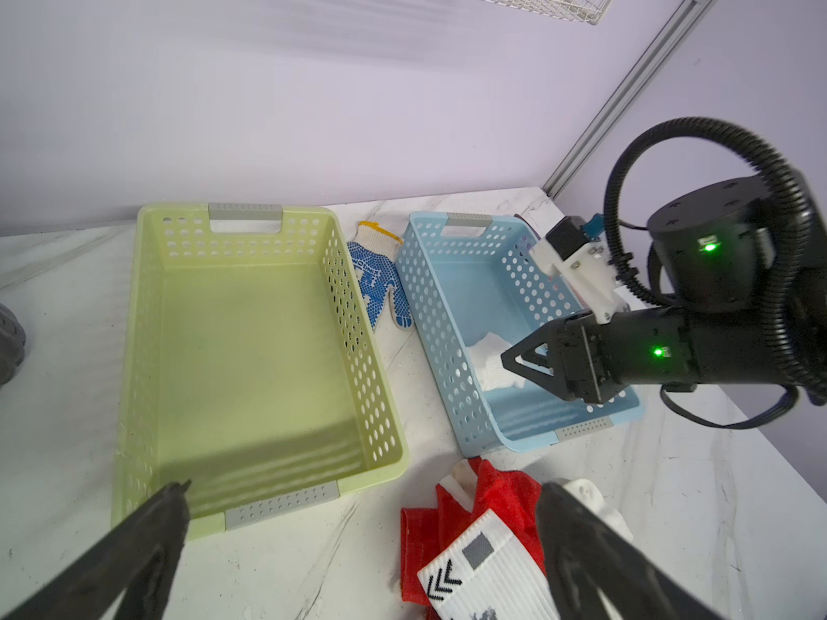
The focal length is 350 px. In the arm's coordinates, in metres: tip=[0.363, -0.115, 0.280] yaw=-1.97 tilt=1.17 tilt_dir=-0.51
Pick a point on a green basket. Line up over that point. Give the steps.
Green basket: at (258, 412)
Spot straight below the gripper: (288, 575)
Error right in the image ≈ -0.048 m
Error up in the image ≈ 0.124 m
Image right, in the arm's axes = (cos(yaw), sin(yaw)) = (cos(-1.97), sin(-1.97)) = (-0.389, -0.921)
Image up, in the arm's axes = (-sin(yaw), cos(yaw)) = (0.921, -0.389)
Move = error right * image right + error up * image up = -0.048 * (-0.389, -0.921) + 0.124 * (0.921, -0.389) = (0.133, -0.004) m
Goal = tip + move = (0.363, -0.115) + (0.133, -0.004) = (0.496, -0.119) m
Distance to move = sqrt(0.133^2 + (-0.004)^2) = 0.133 m
Lined up already (within 0.02 m)? 0.133 >= 0.02, so no
